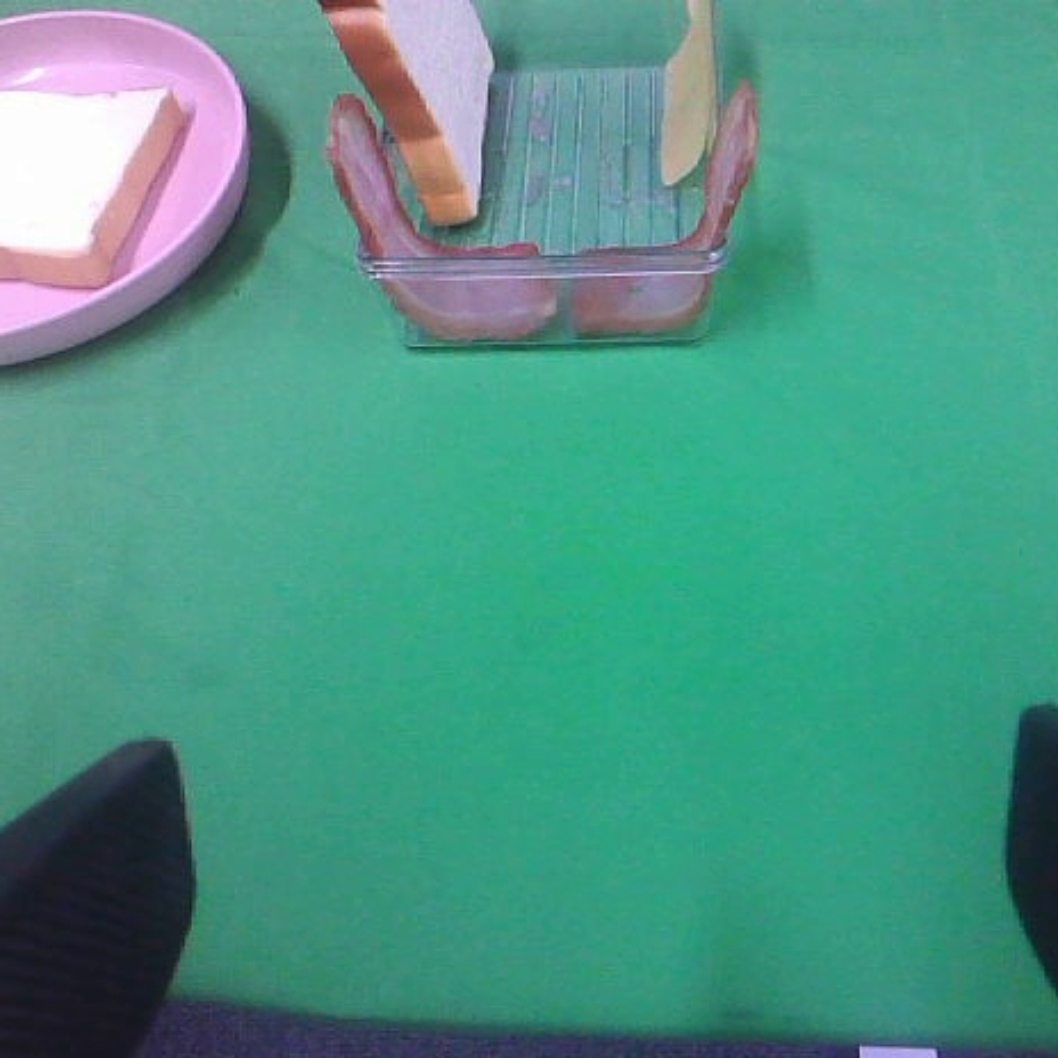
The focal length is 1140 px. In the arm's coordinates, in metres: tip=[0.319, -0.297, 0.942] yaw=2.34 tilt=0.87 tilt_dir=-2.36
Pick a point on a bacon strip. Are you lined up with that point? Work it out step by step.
Bacon strip: at (461, 308)
Spot straight below the gripper: (577, 1005)
Error right in the picture ≈ -0.041 m
Error up in the picture ≈ 0.236 m
Picture right, in the arm's axes = (cos(yaw), sin(yaw)) = (cos(2.34), sin(2.34)) = (-0.696, 0.718)
Picture up, in the arm's axes = (-sin(yaw), cos(yaw)) = (-0.718, -0.696)
Move = error right × picture right + error up × picture up = -0.041 × (-0.696, 0.718) + 0.236 × (-0.718, -0.696) = (-0.141, -0.194) m
Goal = tip + move = (0.319, -0.297) + (-0.141, -0.194) = (0.178, -0.491) m
Distance to move = √((-0.141)² + (-0.194)²) = 0.240 m
Lined up (within 0.02 m)? 0.240 ≥ 0.02, so no
